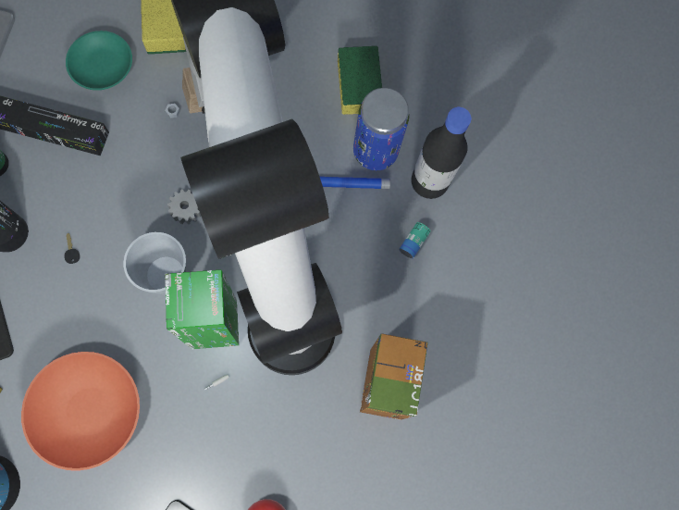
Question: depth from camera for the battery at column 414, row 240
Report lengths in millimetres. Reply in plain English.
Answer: Looks like 1104 mm.

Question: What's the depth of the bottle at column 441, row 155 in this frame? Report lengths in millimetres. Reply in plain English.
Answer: The depth is 1000 mm.

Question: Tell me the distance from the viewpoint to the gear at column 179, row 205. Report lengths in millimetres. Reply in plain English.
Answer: It's roughly 1109 mm from the lens.

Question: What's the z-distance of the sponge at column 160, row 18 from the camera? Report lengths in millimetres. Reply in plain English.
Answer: I'd estimate 1161 mm.

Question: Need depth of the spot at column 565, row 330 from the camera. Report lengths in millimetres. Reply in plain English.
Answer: Approximately 1106 mm.

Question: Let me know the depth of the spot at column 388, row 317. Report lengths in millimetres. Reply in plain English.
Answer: Roughly 1100 mm.

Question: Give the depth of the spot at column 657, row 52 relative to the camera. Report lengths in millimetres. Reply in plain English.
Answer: It's roughly 1229 mm from the lens.

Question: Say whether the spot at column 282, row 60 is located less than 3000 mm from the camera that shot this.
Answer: Yep

